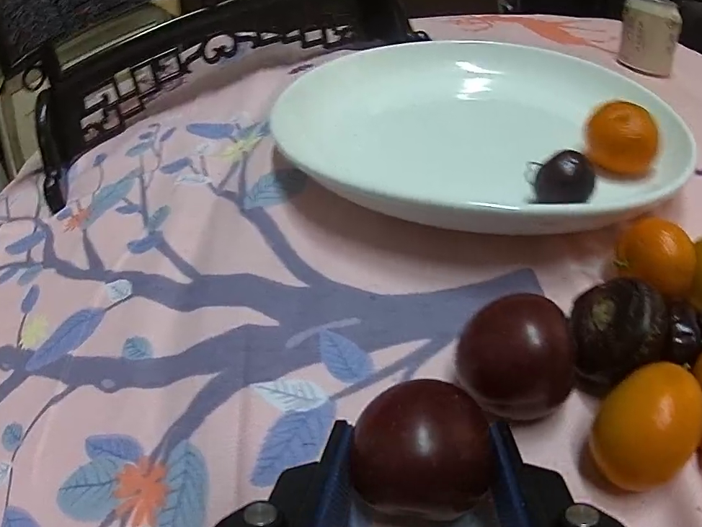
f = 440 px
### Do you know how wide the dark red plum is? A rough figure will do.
4 centimeters.

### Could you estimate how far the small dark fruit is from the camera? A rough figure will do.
18 centimeters.

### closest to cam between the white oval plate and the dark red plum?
The dark red plum.

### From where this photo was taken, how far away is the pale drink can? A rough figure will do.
35 centimeters.

